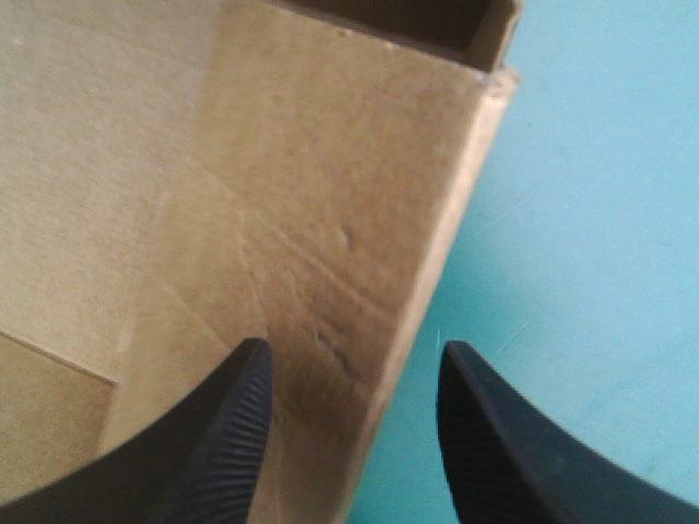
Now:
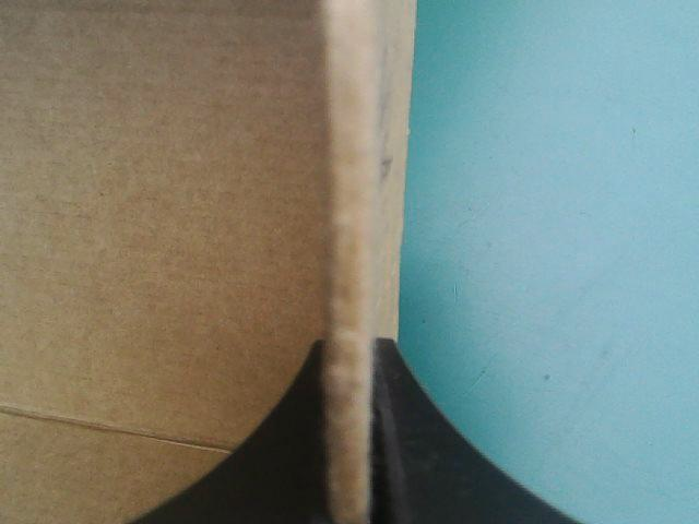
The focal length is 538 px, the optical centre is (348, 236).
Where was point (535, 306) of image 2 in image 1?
[552, 383]
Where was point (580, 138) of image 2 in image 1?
[676, 108]
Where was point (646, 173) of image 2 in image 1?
out of view
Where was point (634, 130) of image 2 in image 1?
out of view
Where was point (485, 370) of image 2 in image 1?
hidden
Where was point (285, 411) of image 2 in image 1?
on the gripper
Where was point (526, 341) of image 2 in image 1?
hidden
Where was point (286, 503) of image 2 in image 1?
on the gripper
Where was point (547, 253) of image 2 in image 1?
[585, 302]
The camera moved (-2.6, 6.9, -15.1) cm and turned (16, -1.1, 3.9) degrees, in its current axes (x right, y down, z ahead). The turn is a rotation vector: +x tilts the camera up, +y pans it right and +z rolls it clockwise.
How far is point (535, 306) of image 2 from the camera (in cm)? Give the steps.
Match in image 1: (552, 383)
Lens distortion: small
Without the rotation = (552, 383) rotated by (-16, 1.1, -3.9) degrees = (607, 547)
Shift in y = 547 - 306 = 241 px
Pixels from centre = 547 - 236 = 311 px
Depth = (focal length · move down - pixels from centre · move ahead) / shift = (538 · 6.9 - 311 · (-15.1)) / 241 = (3712.2 - (-4696.1)) / 241 = 8408.3 / 241 = 34.9 cm
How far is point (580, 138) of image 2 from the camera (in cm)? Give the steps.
Match in image 1: (676, 108)
Lens distortion: small
Without the rotation = (676, 108) rotated by (-16, 1.1, -3.9) degrees = (675, 238)
Shift in y = 238 - 138 = 100 px
Pixels from centre = 238 - 236 = 2 px
Depth = (focal length · move down - pixels from centre · move ahead) / shift = (538 · 6.9 - 2 · (-15.1)) / 100 = (3712.2 - (-30.2)) / 100 = 3742.4 / 100 = 37.4 cm
